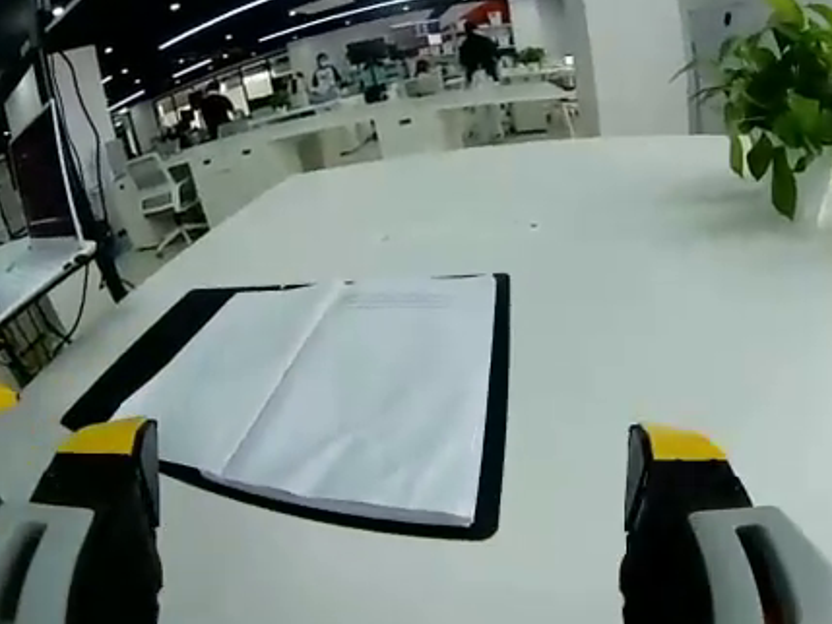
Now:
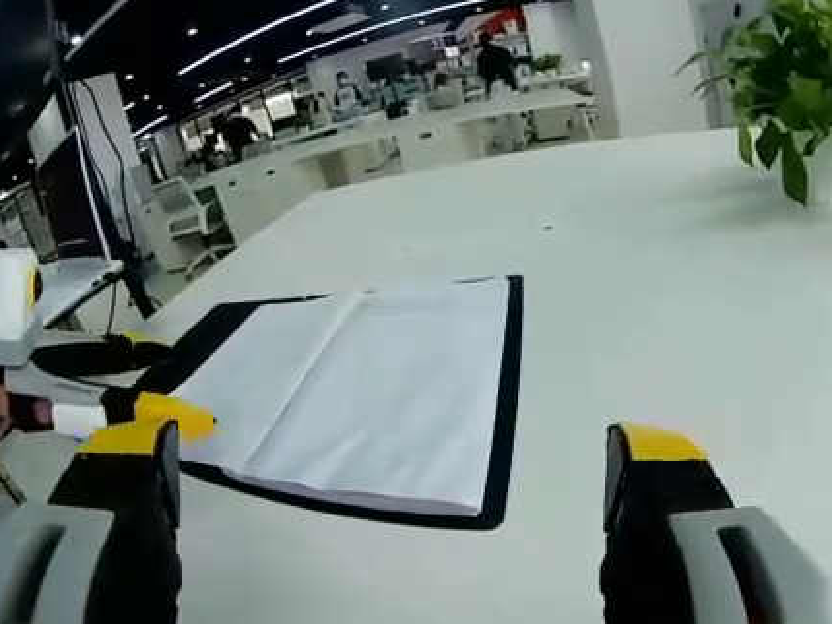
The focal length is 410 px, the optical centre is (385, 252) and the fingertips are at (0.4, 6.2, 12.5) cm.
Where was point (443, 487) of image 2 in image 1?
[435, 496]
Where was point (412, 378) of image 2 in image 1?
[398, 379]
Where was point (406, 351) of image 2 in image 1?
[391, 349]
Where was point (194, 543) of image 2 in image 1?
[174, 547]
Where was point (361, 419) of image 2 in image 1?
[347, 421]
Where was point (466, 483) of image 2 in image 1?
[458, 492]
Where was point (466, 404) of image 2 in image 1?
[456, 407]
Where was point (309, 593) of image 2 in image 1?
[298, 603]
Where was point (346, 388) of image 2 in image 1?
[329, 387]
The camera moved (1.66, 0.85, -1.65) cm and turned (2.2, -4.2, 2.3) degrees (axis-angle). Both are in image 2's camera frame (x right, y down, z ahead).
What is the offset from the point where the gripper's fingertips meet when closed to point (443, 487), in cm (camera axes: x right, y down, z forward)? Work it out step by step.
Same point in image 1: (435, 496)
Lens distortion: noticeable, but triangulation still works here
With the camera's turn undone = (435, 496) rotated by (-2.2, 4.2, -2.3) degrees = (478, 518)
Parallax in x = 478 - 443 = 35 px
Pixels from centre = 478 - 385 = 93 px
Depth = (focal length * move right - pixels from centre * move ahead) / parallax = (410 * 1.66 - 93 * (-1.65)) / 35 = (680.6 - (-153.45)) / 35 = 834.05 / 35 = 23.8 cm
Right of the camera ~ 3.9 cm
Down from the camera ~ 15.6 cm
Offset = (right, down, depth) - fingertips = (3.9, 15.6, 23.8) - (0.4, 6.2, 12.5) = (3.5, 9.4, 11.3) cm
If I closed now, would that point be between the fingertips? no
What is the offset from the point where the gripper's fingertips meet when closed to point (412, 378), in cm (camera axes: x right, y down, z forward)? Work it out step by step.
Same point in image 1: (398, 379)
Lens distortion: small
With the camera's turn undone = (398, 379) rotated by (-2.2, 4.2, -2.3) degrees = (434, 396)
Parallax in x = 434 - 412 = 22 px
Pixels from centre = 434 - 385 = 49 px
Depth = (focal length * move right - pixels from centre * move ahead) / parallax = (410 * 1.66 - 49 * (-1.65)) / 22 = (680.6 - (-80.85)) / 22 = 761.45 / 22 = 34.6 cm
Right of the camera ~ 2.3 cm
Down from the camera ~ 11.1 cm
Offset = (right, down, depth) - fingertips = (2.3, 11.1, 34.6) - (0.4, 6.2, 12.5) = (1.9, 4.9, 22.1) cm
If I closed now, would that point be between the fingertips? no
